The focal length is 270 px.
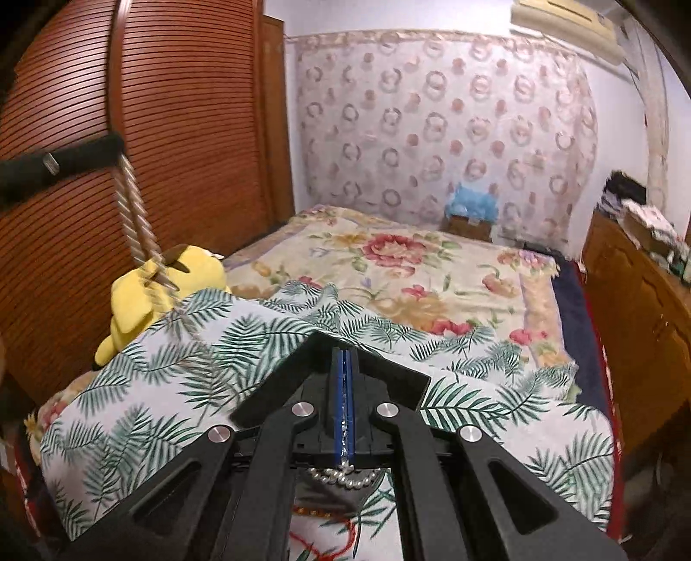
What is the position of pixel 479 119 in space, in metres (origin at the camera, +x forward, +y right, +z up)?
(1.358, 0.921, 1.173)

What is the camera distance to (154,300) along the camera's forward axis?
0.547 meters

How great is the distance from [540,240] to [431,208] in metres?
0.890

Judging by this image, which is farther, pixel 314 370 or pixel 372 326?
pixel 372 326

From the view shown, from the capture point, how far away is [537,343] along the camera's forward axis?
25.25 inches

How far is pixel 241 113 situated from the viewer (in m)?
0.918

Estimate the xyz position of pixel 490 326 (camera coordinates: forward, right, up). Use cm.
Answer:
(72.0, 44.5, -10.6)

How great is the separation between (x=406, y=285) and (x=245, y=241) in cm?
77.8

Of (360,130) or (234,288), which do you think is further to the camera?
(360,130)

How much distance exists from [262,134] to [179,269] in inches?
32.53

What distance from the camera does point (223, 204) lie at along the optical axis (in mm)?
1016

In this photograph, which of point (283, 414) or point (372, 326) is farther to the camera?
point (372, 326)

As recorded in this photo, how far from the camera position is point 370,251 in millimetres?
1114

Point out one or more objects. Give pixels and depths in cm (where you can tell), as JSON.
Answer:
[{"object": "necklace", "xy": [138, 224]}, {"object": "leaf-print cloth", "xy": [151, 388], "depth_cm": 26.4}, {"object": "black jewelry box", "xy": [410, 379], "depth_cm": 22.2}, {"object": "red cord bracelet", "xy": [319, 539]}, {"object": "thin silver chain", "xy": [345, 414]}, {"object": "wooden wardrobe", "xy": [173, 130], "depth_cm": 66.7}]

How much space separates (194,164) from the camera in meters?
0.811

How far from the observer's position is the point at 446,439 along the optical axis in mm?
73

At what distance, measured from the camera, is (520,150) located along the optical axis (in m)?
1.334

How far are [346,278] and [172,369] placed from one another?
70.9cm
